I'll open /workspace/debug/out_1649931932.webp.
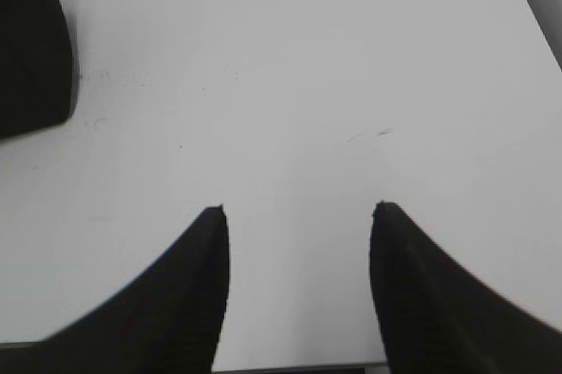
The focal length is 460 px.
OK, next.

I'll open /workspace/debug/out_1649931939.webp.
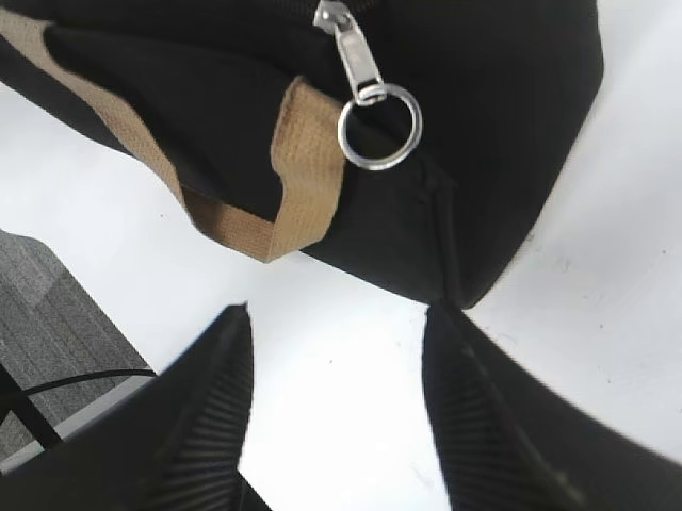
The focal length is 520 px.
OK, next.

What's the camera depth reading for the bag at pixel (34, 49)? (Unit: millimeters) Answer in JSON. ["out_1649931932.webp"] {"value_mm": 369}
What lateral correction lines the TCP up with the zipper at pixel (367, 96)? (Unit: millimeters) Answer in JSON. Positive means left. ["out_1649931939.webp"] {"left_mm": -10}
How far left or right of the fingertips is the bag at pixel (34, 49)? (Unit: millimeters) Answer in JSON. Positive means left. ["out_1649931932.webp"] {"left_mm": 204}
